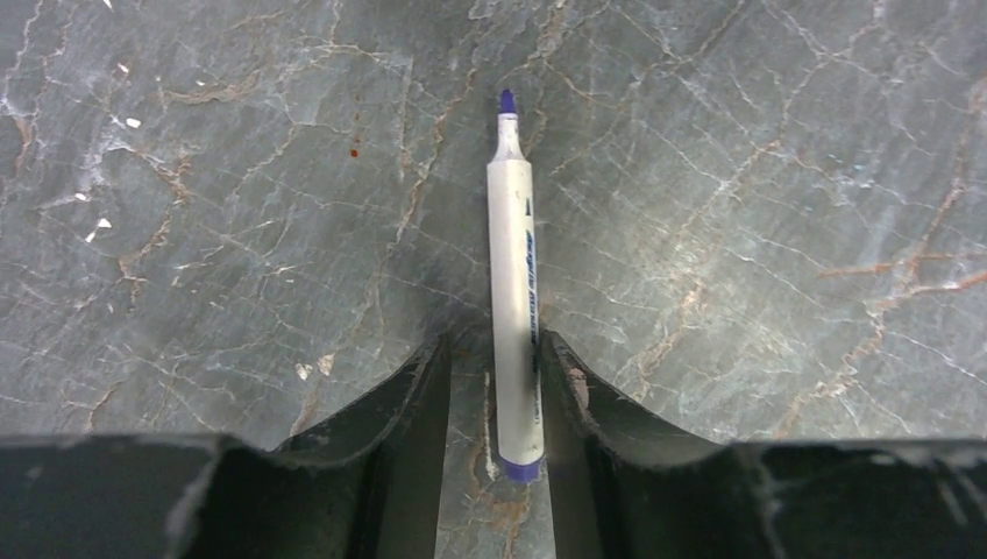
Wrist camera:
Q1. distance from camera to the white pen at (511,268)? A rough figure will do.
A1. 14 cm

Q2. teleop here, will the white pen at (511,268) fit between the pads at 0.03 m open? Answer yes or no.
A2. Yes

